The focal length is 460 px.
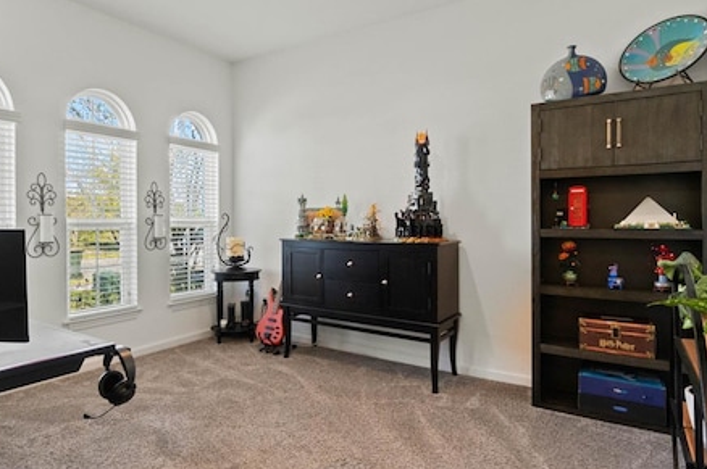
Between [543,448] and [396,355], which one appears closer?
[543,448]

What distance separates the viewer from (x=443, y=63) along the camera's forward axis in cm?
379

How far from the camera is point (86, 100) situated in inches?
146

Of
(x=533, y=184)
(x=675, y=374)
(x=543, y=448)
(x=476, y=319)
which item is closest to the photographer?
(x=675, y=374)

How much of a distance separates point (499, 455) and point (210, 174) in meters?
3.72

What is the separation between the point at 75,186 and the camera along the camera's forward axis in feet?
11.8

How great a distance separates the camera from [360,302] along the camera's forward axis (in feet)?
12.1

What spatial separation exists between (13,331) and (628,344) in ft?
10.4

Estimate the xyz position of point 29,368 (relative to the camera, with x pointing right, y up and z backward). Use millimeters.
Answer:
(-1076, -444, -1470)

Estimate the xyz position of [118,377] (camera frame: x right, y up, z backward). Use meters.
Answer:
(-0.88, -0.53, -1.67)

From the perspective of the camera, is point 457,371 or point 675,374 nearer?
point 675,374

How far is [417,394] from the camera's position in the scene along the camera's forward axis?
131 inches

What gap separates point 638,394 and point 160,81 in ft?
14.7

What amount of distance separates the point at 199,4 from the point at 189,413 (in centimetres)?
313

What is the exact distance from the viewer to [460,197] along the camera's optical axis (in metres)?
3.74

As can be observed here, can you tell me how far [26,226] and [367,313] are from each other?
267 cm

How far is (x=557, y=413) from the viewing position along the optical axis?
3.05 m

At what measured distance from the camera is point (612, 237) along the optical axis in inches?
117

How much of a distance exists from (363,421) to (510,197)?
194cm

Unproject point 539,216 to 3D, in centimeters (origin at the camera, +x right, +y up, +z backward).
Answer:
(122, 12, -312)

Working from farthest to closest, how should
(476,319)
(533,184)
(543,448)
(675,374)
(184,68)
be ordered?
(184,68) > (476,319) > (533,184) > (543,448) > (675,374)

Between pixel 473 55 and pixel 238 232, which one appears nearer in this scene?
pixel 473 55

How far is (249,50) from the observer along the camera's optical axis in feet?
15.2
